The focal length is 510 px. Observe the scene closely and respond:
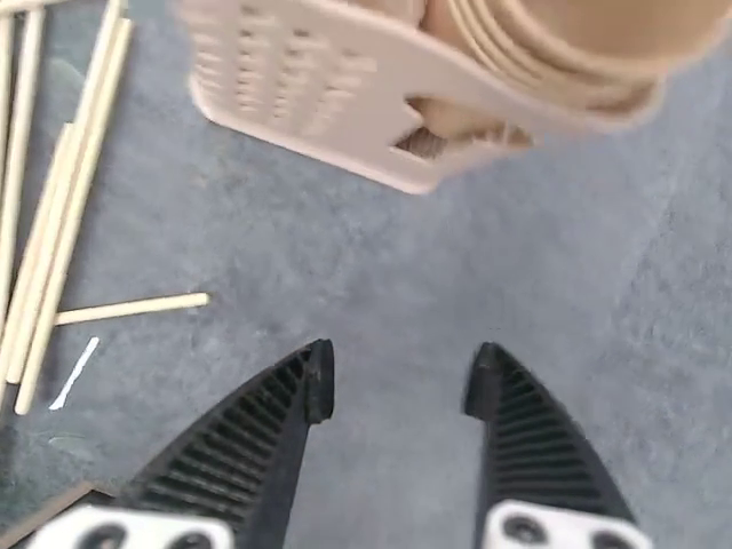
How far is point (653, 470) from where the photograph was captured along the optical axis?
350 millimetres

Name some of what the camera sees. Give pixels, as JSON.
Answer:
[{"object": "basket", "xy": [331, 92]}]

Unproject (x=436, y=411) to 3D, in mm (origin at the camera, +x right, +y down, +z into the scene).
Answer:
(35, 81, 306)

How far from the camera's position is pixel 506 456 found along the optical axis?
3.58 inches

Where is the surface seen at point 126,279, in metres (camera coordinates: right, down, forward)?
(-0.125, 0.002, 0.259)

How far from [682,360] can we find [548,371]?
0.349ft

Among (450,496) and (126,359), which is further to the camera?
(450,496)

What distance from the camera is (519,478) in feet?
0.281

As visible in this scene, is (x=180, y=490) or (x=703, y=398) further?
(x=703, y=398)

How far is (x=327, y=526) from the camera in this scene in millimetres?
288

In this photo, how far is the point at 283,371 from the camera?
0.118m

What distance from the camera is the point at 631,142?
1.133ft

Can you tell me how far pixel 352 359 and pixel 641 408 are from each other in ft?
0.667

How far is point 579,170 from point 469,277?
10.4 cm

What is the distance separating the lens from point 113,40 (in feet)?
0.835

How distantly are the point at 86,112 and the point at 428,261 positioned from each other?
19.2cm

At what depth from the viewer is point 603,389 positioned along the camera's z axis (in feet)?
1.112
